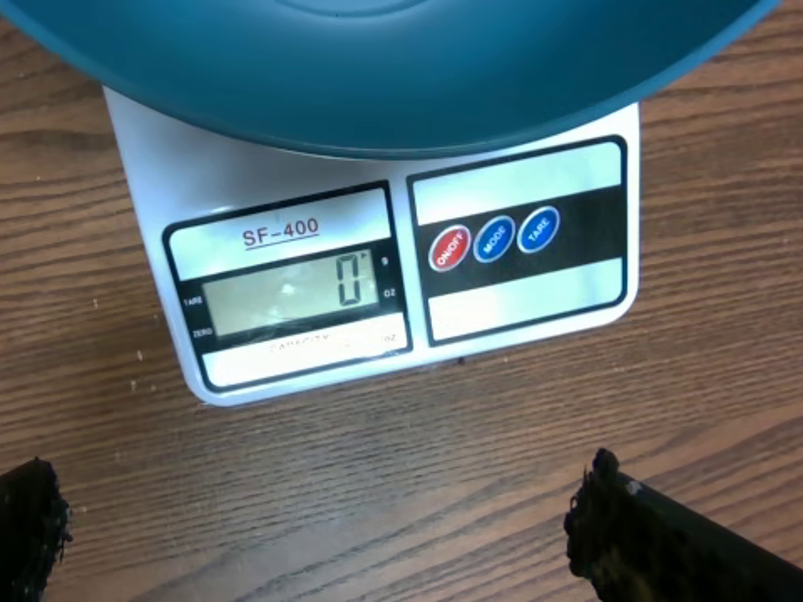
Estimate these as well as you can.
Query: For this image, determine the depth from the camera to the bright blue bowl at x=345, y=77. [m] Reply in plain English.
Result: The z-distance from the camera to the bright blue bowl at x=345, y=77 is 0.121 metres.
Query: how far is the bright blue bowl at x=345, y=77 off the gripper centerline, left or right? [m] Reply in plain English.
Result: Measured left/right from the fingertips, the bright blue bowl at x=345, y=77 sits 0.004 metres right.
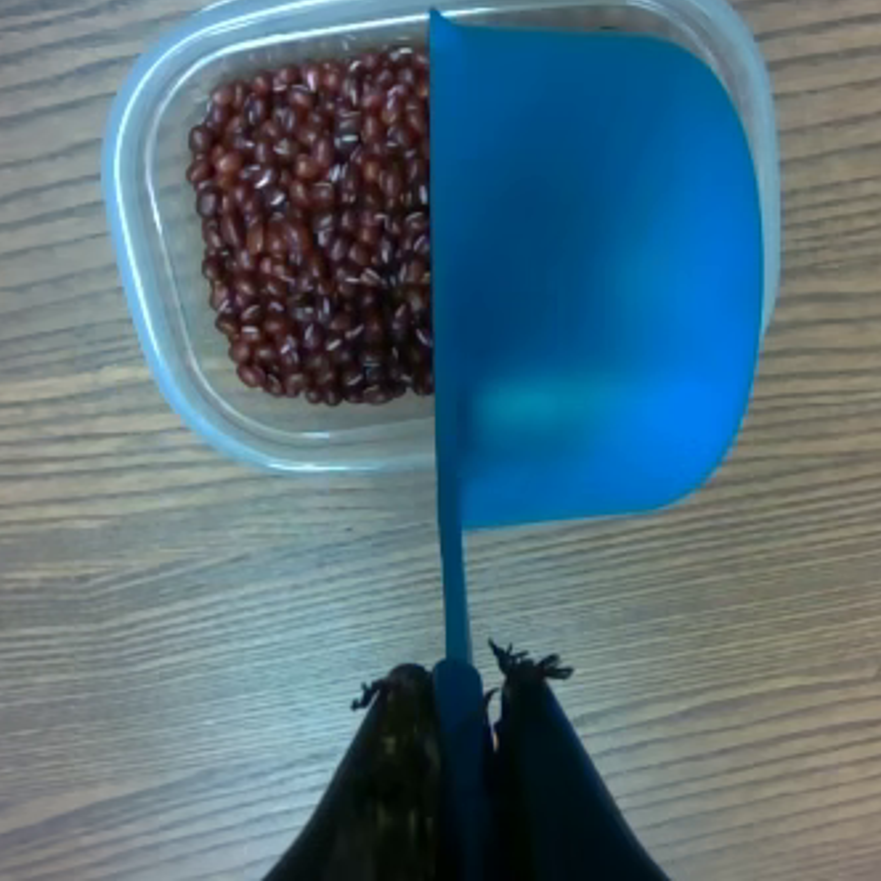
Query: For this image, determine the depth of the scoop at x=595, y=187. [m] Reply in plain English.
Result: The z-distance from the camera to the scoop at x=595, y=187 is 0.171 metres.
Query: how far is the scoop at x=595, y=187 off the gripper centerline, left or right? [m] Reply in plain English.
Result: Measured left/right from the fingertips, the scoop at x=595, y=187 sits 0.020 metres right.
